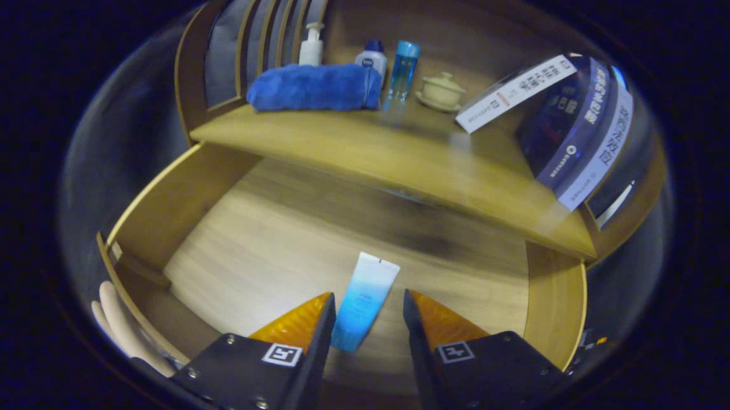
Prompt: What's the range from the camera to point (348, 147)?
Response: ~0.186m

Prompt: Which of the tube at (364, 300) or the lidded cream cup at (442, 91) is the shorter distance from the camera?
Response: the tube

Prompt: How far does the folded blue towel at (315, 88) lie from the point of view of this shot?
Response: ~0.206m

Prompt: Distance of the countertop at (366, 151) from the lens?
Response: ~0.184m

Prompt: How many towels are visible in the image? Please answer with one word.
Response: One

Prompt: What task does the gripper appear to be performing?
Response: The gripper appears to be picking up or placing a tube in an open drawer.

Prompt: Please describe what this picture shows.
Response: A wide-angle view shows a two-jawed gripper over an open wooden drawer, with various items resting on the wooden surface above it.

